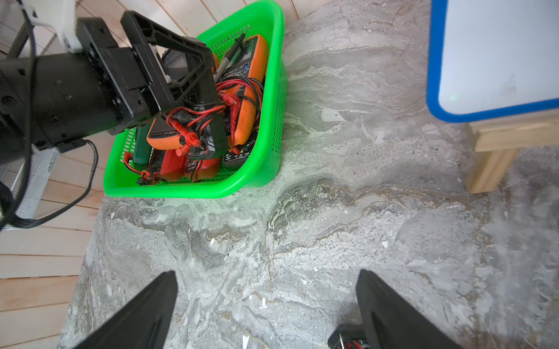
Estimate the distance from the fingertips to the bright green perforated plastic basket at (259, 18).
A) 114 millimetres
B) 326 millimetres
C) 193 millimetres
B)
Quick one: gripper-relative move to the orange multimeter at (247, 64), all three components?
A) left by 32 millimetres, up by 91 millimetres, forward by 250 millimetres
B) left by 32 millimetres, down by 91 millimetres, forward by 250 millimetres
C) right by 32 millimetres, up by 91 millimetres, forward by 250 millimetres
D) right by 32 millimetres, down by 91 millimetres, forward by 250 millimetres
A)
